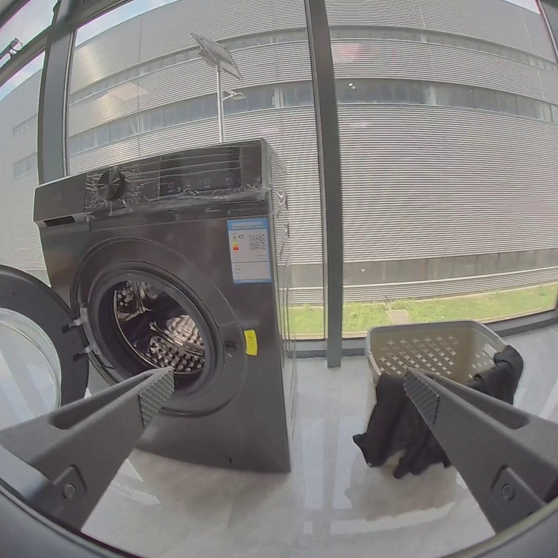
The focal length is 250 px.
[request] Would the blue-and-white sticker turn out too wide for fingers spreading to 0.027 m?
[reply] Yes.
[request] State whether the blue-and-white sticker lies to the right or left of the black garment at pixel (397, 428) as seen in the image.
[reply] Left.
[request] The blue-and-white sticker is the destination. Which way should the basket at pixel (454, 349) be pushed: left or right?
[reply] Left.
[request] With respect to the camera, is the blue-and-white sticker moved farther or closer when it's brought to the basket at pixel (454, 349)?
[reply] Farther.
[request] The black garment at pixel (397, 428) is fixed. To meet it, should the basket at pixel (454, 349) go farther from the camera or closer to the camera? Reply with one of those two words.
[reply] Closer.
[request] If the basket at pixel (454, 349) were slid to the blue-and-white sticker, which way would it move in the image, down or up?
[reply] Up.
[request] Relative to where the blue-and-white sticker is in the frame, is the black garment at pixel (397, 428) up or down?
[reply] Down.
